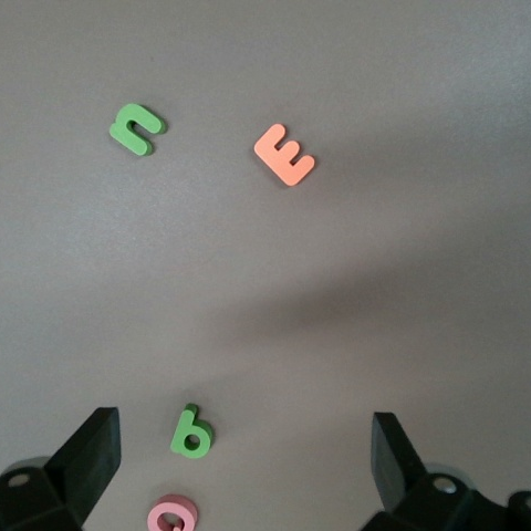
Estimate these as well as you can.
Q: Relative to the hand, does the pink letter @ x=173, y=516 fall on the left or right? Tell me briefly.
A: left
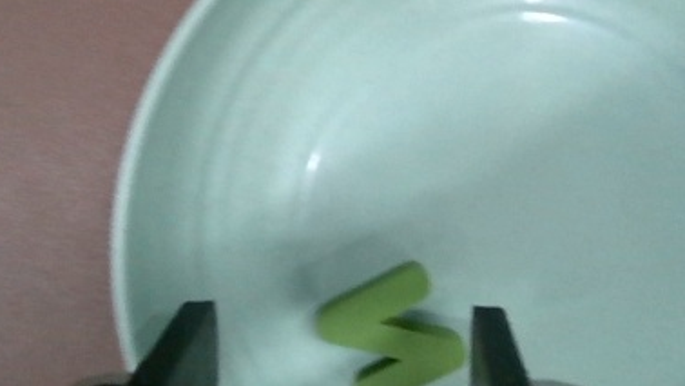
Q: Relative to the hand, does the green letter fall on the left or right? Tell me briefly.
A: right
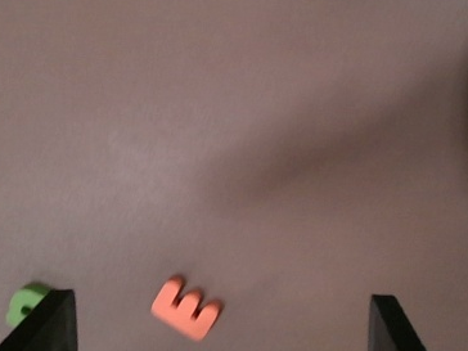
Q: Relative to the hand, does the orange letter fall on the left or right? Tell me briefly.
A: left
